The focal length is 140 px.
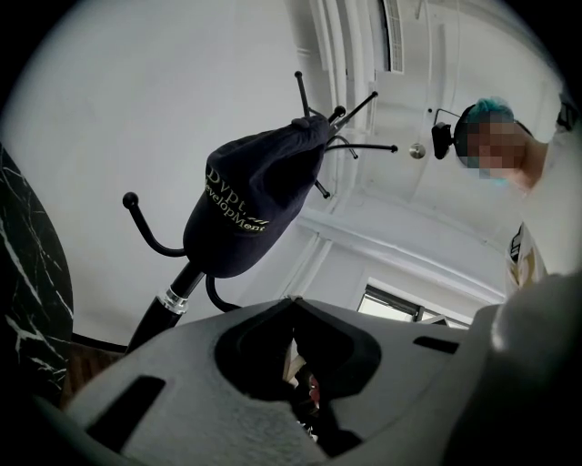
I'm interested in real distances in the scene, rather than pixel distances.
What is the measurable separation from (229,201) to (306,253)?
1556 millimetres

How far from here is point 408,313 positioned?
1.312 metres

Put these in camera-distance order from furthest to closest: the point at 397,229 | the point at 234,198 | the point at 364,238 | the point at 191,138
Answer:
the point at 397,229
the point at 364,238
the point at 191,138
the point at 234,198

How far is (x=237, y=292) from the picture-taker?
1297 mm

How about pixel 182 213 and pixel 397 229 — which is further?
pixel 397 229

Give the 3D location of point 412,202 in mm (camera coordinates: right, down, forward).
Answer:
(2026, -491, 1840)

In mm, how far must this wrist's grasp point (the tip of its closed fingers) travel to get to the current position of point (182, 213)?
800

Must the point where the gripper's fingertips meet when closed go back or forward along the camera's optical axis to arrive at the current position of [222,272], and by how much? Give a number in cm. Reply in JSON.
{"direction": "forward", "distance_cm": 5.3}

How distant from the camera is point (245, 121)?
74.1 cm

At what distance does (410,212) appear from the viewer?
1.779 metres

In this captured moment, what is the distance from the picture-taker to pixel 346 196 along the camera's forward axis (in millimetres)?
1838

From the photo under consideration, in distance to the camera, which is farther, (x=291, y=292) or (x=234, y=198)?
(x=291, y=292)

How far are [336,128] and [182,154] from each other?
0.710m

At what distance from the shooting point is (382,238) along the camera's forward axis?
4.215 ft

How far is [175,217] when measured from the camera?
593 mm

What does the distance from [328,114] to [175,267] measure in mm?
2103

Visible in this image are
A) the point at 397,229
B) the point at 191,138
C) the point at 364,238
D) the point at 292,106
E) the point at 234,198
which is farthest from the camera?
the point at 397,229

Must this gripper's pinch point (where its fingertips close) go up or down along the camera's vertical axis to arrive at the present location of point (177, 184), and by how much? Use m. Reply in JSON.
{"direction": "up", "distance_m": 0.294}

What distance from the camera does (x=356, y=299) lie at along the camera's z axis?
1.371 metres

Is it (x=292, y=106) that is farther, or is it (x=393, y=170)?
(x=393, y=170)

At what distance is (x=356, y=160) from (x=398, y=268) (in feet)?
4.657

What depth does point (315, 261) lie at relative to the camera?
5.151 feet

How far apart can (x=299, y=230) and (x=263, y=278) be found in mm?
776

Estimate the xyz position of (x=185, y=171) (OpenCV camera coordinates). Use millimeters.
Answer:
(-543, -311, 572)

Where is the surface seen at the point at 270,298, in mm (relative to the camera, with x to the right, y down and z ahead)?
(-228, 733, 1398)

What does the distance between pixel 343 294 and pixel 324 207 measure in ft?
3.872

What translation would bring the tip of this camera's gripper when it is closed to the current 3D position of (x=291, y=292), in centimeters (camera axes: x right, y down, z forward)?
(-0.9, 60.5, 130.0)
